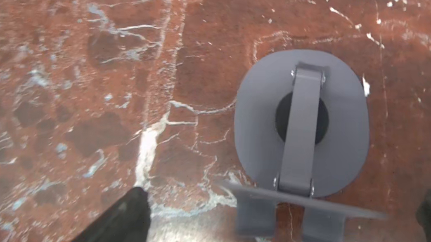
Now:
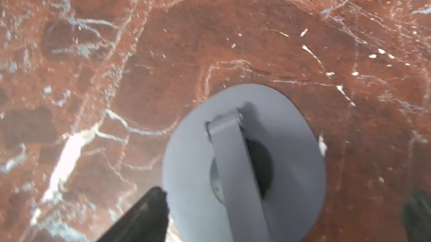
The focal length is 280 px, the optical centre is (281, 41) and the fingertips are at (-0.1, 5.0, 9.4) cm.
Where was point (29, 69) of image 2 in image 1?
[84, 83]
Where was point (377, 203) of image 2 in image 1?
[419, 118]
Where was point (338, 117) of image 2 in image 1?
[373, 59]
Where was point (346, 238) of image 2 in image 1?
[402, 152]
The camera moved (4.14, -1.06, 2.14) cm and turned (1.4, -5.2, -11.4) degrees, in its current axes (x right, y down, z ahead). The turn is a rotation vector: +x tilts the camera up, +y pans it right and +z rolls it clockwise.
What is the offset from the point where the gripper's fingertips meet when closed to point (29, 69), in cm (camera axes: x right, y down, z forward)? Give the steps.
Match in image 1: (84, 83)
Lens distortion: small
Without the rotation = (84, 83) rotated by (-1.4, 5.2, 11.4) degrees = (115, 52)
Shift in x = 115 - 29 = 86 px
Pixels from centre = 115 - 281 = -166 px
Depth = (focal length × move right - pixels from centre × move ahead) / shift = (280 × 4.14 - (-166) × 2.14) / 86 = (1159.2 - (-355.24)) / 86 = 1514.44 / 86 = 17.6 cm
Right of the camera ≈ -15.9 cm
Down from the camera ≈ 1.6 cm
Offset = (right, down, depth) - fingertips = (-15.9, 1.6, 17.6) - (-0.1, 5.0, 9.4) = (-15.8, -3.4, 8.2) cm
Would closing now pinch that exact spot? no
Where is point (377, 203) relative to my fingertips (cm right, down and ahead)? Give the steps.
Match in image 1: (419, 118)
Lens distortion: small
Without the rotation = (419, 118) rotated by (-1.4, 5.2, 11.4) degrees = (433, 159)
Shift in x = 433 - 377 = 56 px
Pixels from centre = 433 - 281 = 152 px
Depth = (focal length × move right - pixels from centre × move ahead) / shift = (280 × 4.14 - 152 × 2.14) / 56 = (1159.2 - 325.28) / 56 = 833.92 / 56 = 14.9 cm
Right of the camera ≈ 5.1 cm
Down from the camera ≈ 8.1 cm
Offset = (right, down, depth) - fingertips = (5.1, 8.1, 14.9) - (-0.1, 5.0, 9.4) = (5.2, 3.1, 5.5) cm
Would closing now pinch that exact spot? no
